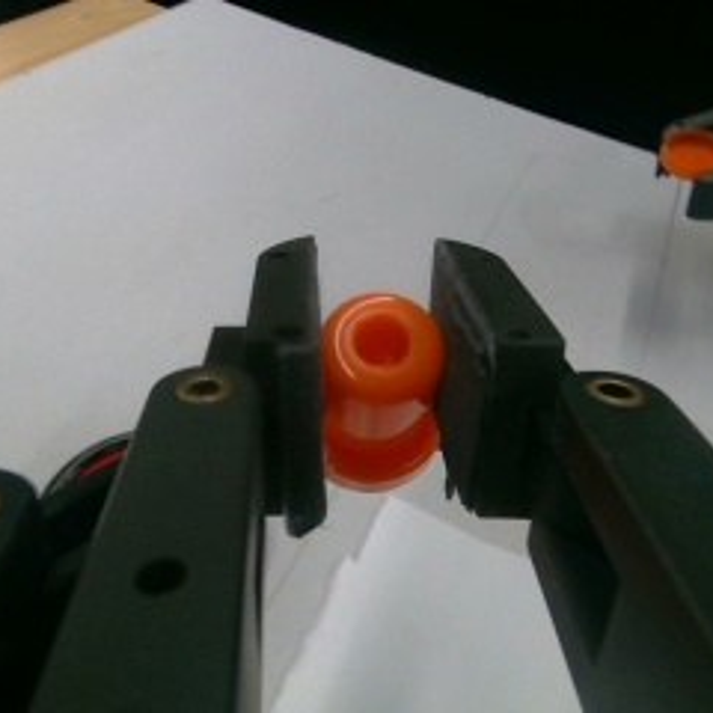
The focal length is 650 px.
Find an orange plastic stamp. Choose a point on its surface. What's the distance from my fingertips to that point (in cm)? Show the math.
Where the fingertips would meet: at (358, 328), depth ≈ 10.8 cm
Orange plastic stamp: at (378, 334), depth ≈ 10.0 cm
Ahead = object depth - fingertip depth = 10.0 - 10.8 = -0.8 cm
Right of the fingertips ≈ 0.3 cm
Down from the fingertips ≈ 0.1 cm
Distance = √(ahead² + right² + down²) = √((-0.8)² + 0.3² + 0.1²) = 0.9 cm
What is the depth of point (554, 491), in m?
0.078
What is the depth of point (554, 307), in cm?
31.4
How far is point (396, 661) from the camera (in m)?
0.188
